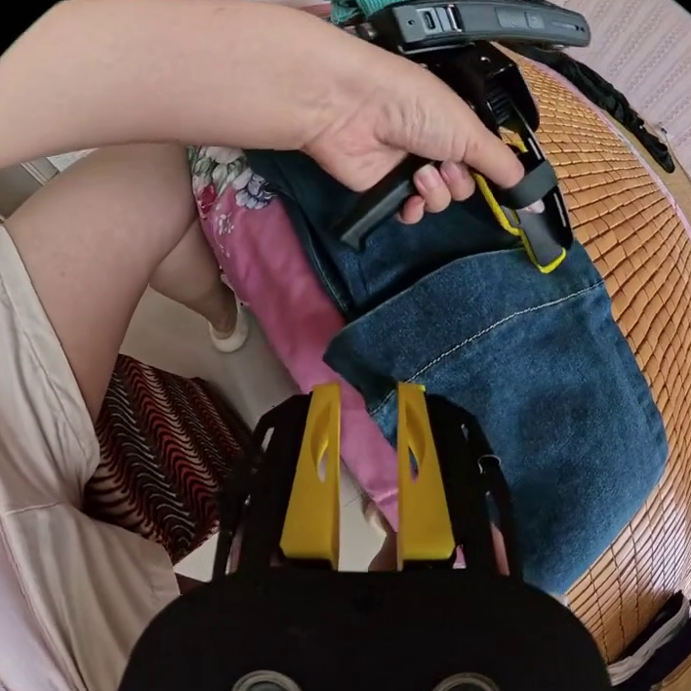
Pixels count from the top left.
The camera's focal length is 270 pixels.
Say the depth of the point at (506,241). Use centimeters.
19.0 cm

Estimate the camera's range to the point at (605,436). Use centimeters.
14.8 cm

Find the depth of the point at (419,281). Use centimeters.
17.5 cm

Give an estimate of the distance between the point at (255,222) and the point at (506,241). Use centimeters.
21.4 cm

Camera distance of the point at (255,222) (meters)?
0.232 m

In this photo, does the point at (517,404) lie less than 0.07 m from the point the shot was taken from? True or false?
false

